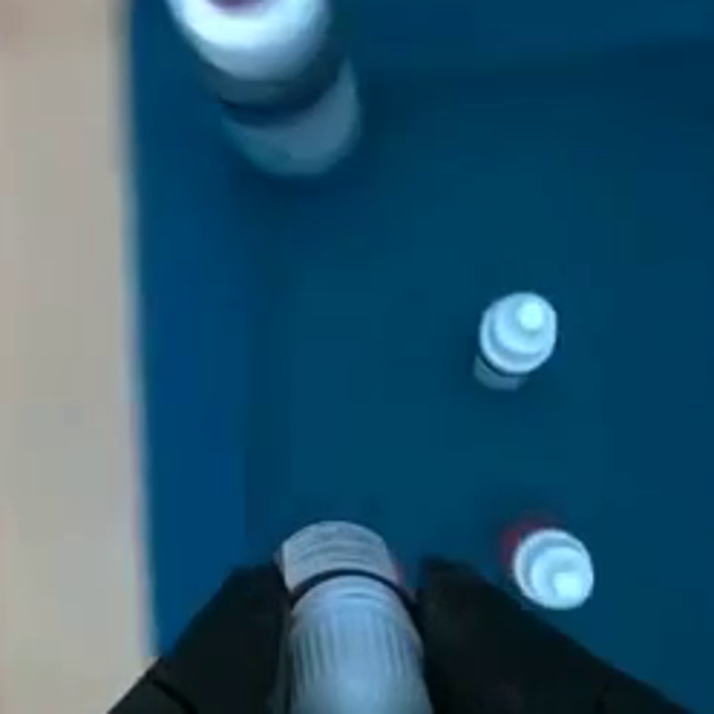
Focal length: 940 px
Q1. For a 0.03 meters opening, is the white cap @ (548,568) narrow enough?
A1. yes

